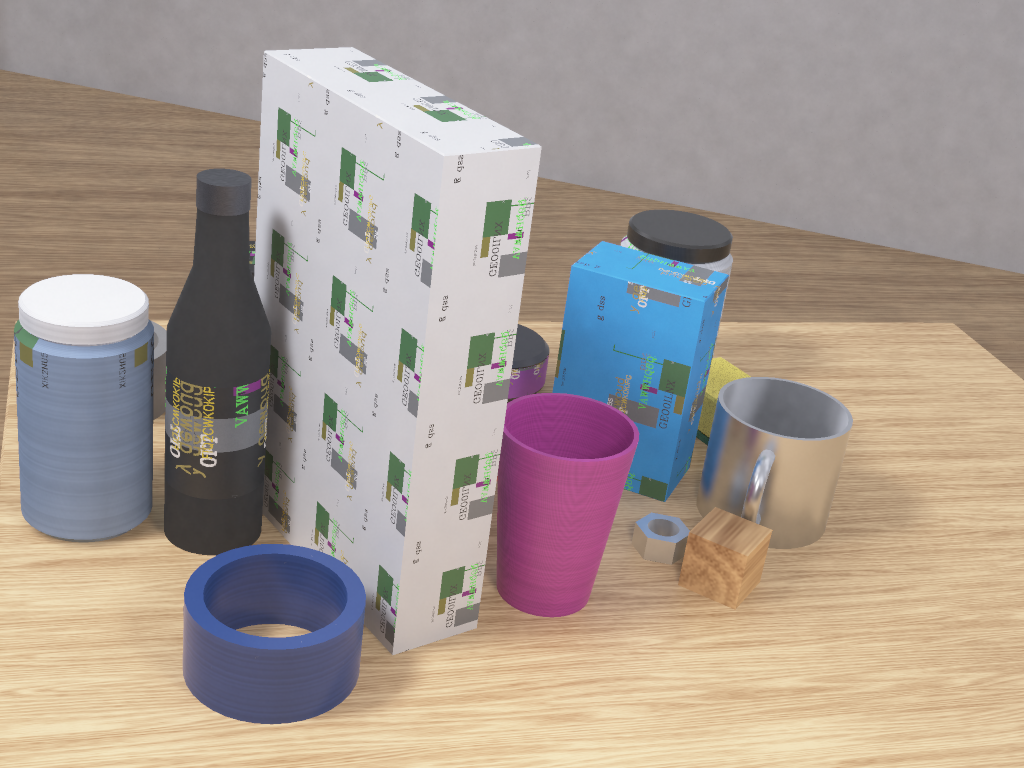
How far does the camera sit from the spot at pixel (x=323, y=231)? roughly 771 millimeters
How far does the camera sit from the spot at pixel (x=647, y=659)? roughly 816 millimeters
How far does the camera sit from the spot at pixel (x=775, y=481)? roughly 920 millimeters
How far does the camera sit from the box at pixel (x=643, y=351)? roughly 942 millimeters
How far does the camera sit from the jar at pixel (x=85, y=406)? roughly 805 millimeters
